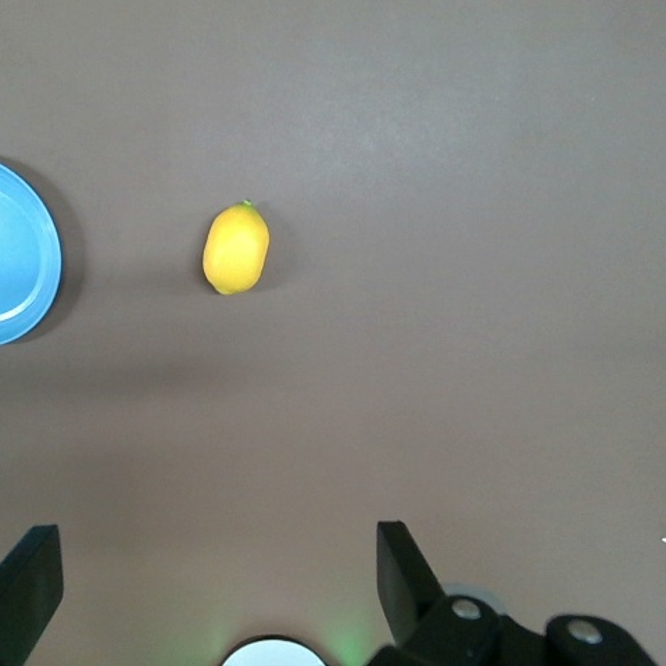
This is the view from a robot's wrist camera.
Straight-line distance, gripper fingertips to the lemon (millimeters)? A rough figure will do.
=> 364
